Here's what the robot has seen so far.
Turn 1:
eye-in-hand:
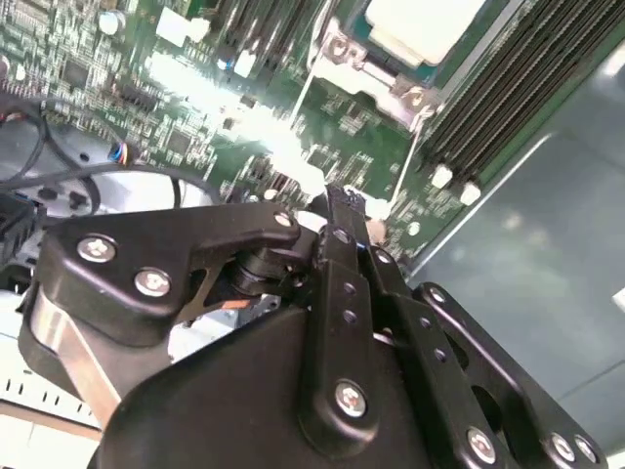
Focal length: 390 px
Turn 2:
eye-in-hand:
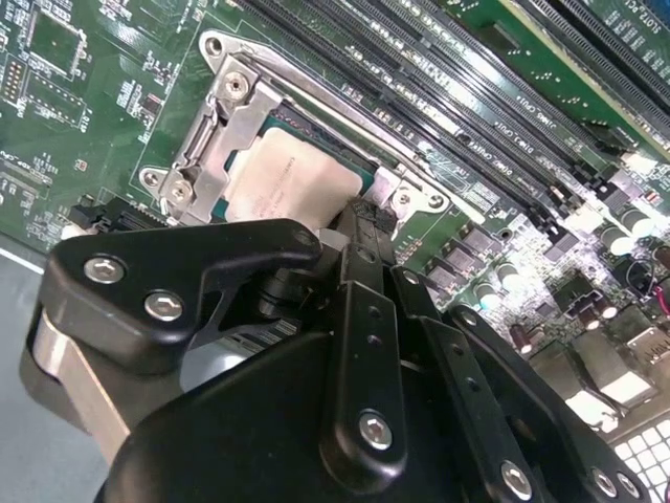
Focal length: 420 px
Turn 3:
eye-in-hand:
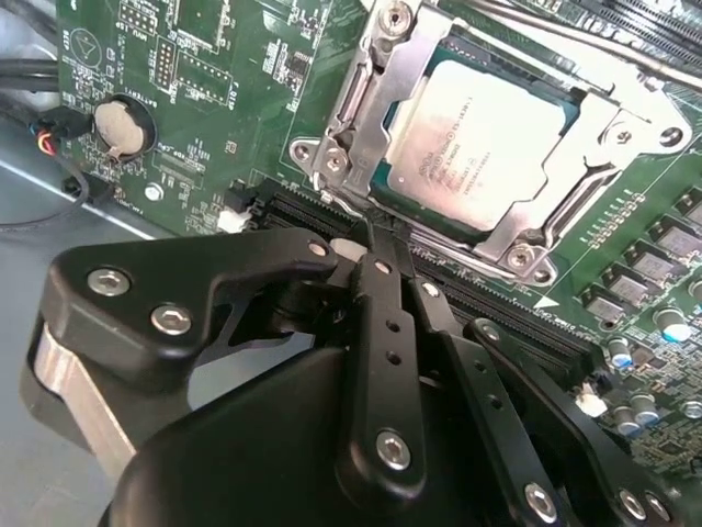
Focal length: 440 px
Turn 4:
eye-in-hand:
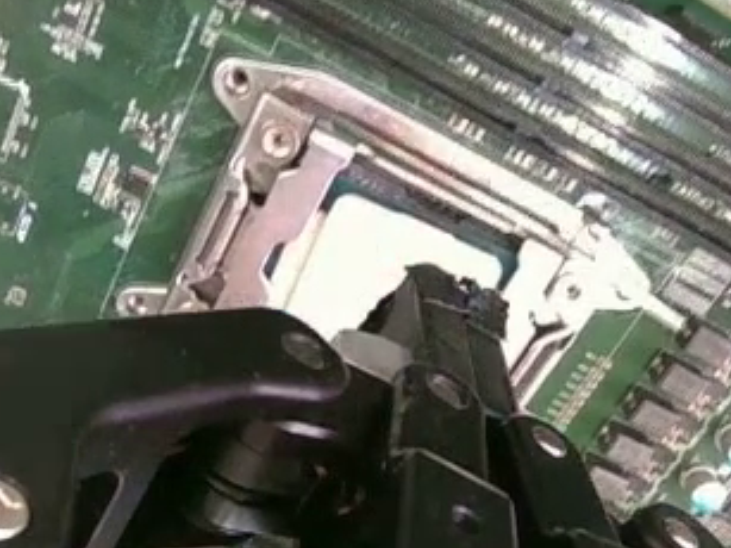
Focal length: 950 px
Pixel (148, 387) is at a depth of 9.0cm.
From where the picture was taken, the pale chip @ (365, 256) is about 19.9cm away.
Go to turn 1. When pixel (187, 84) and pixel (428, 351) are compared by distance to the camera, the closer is pixel (428, 351).
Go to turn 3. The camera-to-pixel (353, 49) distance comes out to 12.8cm.
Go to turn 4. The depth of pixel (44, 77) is 19.6cm.
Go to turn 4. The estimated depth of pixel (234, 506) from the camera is 10.5cm.
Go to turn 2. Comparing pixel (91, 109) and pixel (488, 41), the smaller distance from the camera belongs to pixel (488, 41).
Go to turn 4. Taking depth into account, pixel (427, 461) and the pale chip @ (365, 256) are 10.4cm apart.
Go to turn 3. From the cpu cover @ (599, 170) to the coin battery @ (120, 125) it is 16.1cm.
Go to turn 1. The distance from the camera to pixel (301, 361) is 7.3cm.
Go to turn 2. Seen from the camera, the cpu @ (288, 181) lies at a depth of 14.8cm.
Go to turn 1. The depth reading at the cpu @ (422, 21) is 17.1cm.
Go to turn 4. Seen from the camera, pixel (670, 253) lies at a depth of 20.4cm.
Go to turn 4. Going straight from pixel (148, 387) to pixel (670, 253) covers 14.3cm.
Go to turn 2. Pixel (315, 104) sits 13.9cm from the camera.
